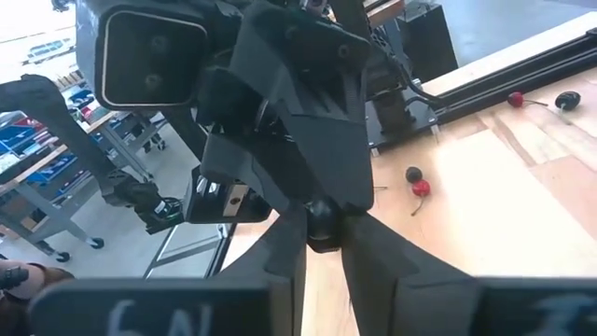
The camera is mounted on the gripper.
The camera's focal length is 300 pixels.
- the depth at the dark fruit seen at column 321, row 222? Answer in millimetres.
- 102 millimetres
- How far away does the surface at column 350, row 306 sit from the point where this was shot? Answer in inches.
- 13.6 inches
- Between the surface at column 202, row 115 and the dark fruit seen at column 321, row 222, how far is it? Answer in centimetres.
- 8.9 centimetres
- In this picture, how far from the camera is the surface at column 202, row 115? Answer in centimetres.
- 15.4 centimetres
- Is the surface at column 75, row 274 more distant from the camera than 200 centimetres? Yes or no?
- Yes
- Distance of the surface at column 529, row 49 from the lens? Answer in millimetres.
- 575 millimetres
